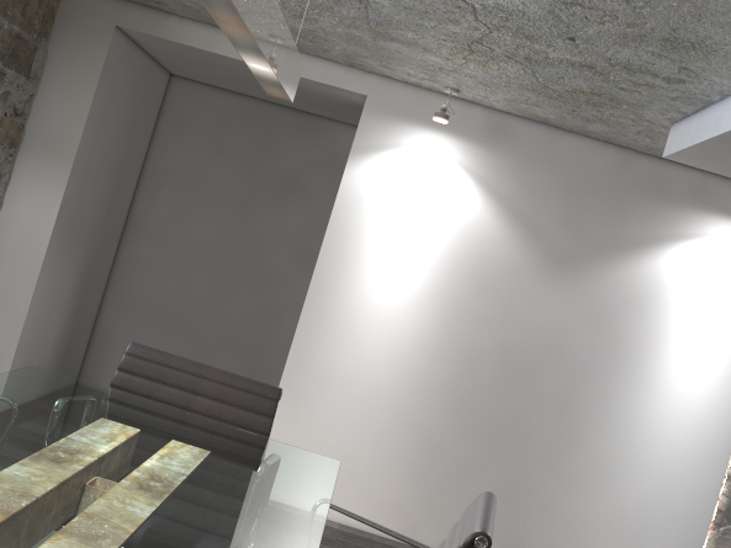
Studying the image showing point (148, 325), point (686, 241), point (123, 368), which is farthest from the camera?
point (148, 325)

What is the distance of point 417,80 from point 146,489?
3.37 meters

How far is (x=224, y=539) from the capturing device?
1.98 meters

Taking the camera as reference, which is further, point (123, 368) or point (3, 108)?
point (3, 108)

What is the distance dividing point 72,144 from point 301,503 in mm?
3405

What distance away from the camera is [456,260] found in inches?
209

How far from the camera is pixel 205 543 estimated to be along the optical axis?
75.6 inches

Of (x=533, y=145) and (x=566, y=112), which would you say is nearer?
(x=566, y=112)

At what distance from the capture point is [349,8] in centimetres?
407

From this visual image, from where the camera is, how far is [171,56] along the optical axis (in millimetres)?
5893

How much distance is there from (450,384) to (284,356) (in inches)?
65.4

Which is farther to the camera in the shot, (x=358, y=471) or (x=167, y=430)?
(x=358, y=471)

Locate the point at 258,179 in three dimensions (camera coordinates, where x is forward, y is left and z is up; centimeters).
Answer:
(671, 66, 58)

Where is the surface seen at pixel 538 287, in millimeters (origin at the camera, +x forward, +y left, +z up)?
(5313, -836, -65)

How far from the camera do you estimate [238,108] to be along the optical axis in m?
6.71

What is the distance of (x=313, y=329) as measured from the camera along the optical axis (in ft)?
17.5

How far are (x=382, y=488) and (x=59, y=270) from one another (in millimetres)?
2014

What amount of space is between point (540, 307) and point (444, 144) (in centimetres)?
92

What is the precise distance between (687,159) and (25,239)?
3.14 metres

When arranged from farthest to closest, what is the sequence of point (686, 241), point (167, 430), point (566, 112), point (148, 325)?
1. point (148, 325)
2. point (686, 241)
3. point (566, 112)
4. point (167, 430)

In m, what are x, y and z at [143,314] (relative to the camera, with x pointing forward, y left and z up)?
(6.73, 1.37, -0.25)

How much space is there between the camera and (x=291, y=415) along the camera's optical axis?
534 centimetres

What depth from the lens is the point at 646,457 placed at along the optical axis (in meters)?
5.31
